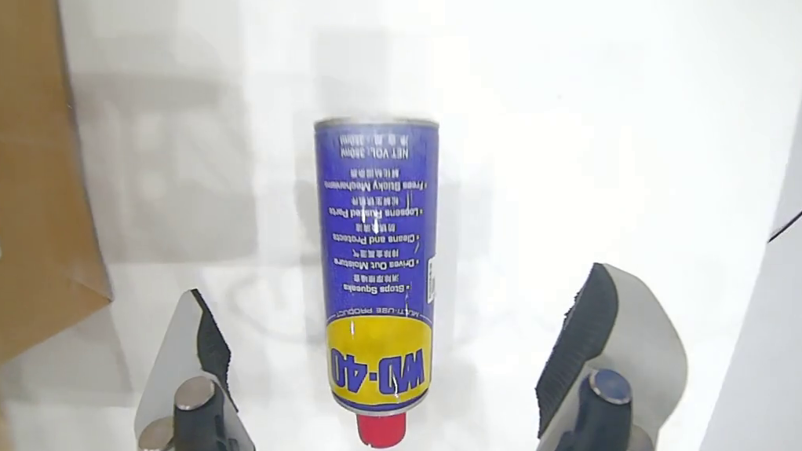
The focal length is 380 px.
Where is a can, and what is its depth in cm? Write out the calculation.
Location: (374, 278)
Opposite edges: (323, 284), (434, 284)
Apparent size = 434 - 323 = 111 px
Physical size ≈ 6.1 cm
Distance from the camera = focal length × physical size / apparent size = 380 × 6.1 / 111 = 20.9 cm
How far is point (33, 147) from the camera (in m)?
0.191
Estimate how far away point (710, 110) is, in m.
0.231
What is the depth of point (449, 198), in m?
0.246
